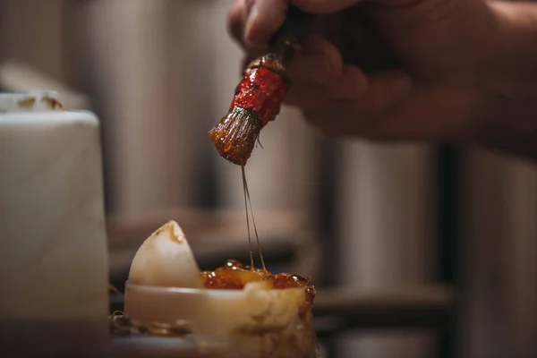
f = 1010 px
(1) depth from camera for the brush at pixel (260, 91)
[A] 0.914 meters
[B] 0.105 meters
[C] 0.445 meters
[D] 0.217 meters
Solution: C
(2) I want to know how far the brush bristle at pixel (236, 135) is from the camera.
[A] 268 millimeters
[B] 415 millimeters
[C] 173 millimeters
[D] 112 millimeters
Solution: B
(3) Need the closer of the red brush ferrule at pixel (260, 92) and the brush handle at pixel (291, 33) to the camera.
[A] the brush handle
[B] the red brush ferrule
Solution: B
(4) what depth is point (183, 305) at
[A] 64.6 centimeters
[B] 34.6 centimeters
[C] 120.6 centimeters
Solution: B
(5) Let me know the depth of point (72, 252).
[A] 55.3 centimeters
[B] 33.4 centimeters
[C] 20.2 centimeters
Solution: B
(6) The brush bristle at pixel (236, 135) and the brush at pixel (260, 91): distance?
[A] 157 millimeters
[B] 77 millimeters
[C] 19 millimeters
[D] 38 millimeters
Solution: D
